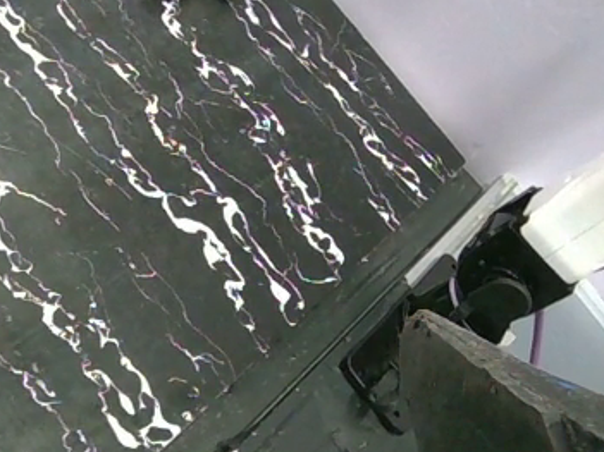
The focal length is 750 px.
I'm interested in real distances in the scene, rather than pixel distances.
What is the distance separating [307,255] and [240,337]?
112mm

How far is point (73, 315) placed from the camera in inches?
17.61

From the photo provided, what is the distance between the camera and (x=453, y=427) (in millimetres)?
126

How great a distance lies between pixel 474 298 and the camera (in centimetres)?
54.8

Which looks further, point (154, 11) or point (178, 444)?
point (154, 11)

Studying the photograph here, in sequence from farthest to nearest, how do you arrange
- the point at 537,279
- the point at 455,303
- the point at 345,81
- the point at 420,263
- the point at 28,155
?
the point at 345,81 → the point at 420,263 → the point at 455,303 → the point at 537,279 → the point at 28,155

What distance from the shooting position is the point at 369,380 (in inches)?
22.51

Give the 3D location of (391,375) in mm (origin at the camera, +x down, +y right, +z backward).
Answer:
(114, 66, -579)

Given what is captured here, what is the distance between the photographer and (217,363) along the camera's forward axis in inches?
19.70

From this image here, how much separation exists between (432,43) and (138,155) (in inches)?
16.17

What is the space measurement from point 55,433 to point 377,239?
35.5 cm

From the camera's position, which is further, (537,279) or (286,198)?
(286,198)

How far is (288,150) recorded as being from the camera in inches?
25.93

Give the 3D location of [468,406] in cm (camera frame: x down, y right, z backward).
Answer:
(2.8, 2.5, -11.9)

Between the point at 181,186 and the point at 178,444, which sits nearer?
the point at 178,444

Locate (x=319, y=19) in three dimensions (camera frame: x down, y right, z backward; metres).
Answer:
(-0.217, 0.016, -0.797)

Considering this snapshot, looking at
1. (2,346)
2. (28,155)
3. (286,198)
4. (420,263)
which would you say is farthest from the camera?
(420,263)

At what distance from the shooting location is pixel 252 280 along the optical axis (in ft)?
1.82

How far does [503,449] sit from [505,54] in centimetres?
74.3

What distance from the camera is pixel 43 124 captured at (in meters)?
0.50

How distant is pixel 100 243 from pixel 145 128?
118 millimetres

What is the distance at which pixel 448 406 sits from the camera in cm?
12.8

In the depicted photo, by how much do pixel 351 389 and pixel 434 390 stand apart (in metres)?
0.44
